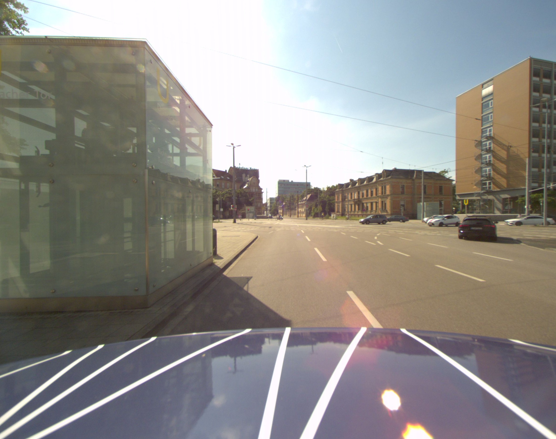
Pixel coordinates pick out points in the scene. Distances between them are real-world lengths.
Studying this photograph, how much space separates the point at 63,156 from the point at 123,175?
897mm

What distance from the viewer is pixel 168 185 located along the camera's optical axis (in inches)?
171

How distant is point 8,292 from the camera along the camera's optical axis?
11.7ft

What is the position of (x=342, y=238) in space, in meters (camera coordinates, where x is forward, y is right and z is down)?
(14.67, 4.37, 1.28)

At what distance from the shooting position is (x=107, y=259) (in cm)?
352

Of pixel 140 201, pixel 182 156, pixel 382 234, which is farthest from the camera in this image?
pixel 382 234

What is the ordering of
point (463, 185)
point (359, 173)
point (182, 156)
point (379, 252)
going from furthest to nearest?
point (463, 185) > point (359, 173) > point (379, 252) > point (182, 156)

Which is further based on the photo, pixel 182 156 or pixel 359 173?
pixel 359 173

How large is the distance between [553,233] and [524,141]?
176 ft

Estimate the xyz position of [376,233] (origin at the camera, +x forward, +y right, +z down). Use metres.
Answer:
(18.21, 8.26, 1.21)

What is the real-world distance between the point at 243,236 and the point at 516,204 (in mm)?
76232

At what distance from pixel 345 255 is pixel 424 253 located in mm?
3401

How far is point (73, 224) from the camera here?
3.52 m

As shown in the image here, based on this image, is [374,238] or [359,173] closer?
[374,238]

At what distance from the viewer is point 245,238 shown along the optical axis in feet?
49.6

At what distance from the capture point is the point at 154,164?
12.6 ft

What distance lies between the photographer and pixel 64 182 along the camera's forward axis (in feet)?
11.4

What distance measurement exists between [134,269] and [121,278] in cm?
25

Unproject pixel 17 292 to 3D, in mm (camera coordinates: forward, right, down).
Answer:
(3553, -3852, 1082)

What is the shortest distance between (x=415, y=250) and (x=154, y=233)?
391 inches

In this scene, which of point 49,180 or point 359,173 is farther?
point 359,173

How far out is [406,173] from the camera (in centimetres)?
6016

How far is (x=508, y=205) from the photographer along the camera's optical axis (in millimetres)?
54061
